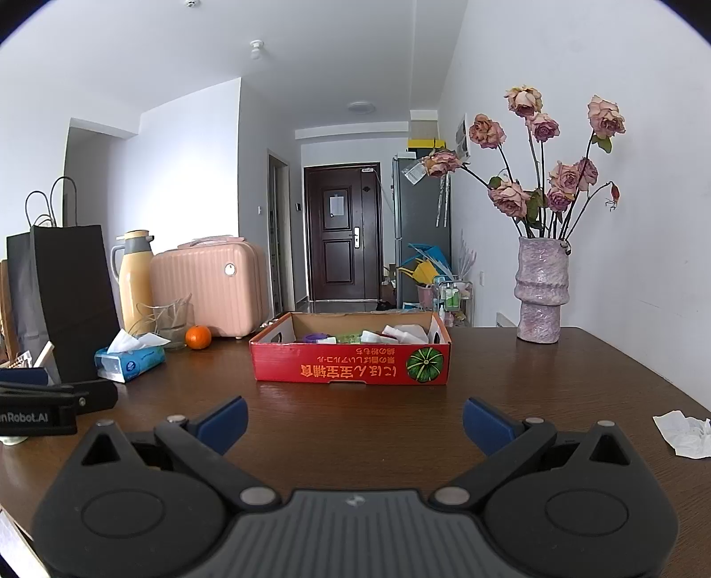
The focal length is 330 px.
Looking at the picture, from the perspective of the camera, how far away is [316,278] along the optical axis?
5173 mm

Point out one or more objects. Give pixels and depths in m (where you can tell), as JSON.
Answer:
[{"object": "flower vase", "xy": [540, 294], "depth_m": 0.652}, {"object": "crumpled tissue", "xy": [685, 434]}]

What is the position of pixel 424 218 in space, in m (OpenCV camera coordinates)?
(0.665, -1.017, 3.135)

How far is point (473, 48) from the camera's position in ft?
4.90

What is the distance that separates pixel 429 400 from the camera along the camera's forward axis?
46.9cm

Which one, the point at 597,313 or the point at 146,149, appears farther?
the point at 146,149

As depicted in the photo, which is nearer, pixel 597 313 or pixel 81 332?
pixel 81 332

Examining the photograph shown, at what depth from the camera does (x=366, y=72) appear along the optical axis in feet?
8.58

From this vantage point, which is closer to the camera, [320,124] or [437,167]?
[437,167]

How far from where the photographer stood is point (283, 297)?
171.08 inches

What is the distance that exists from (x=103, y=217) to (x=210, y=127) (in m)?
1.76

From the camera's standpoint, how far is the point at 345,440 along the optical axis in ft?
1.25

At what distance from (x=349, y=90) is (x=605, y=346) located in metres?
3.68

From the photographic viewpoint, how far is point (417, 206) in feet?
10.20

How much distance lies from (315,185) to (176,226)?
251.6 centimetres

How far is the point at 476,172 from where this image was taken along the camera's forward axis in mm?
1956

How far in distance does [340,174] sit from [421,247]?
2535 millimetres

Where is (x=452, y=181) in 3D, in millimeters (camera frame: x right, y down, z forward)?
(899, -1313, 2835)
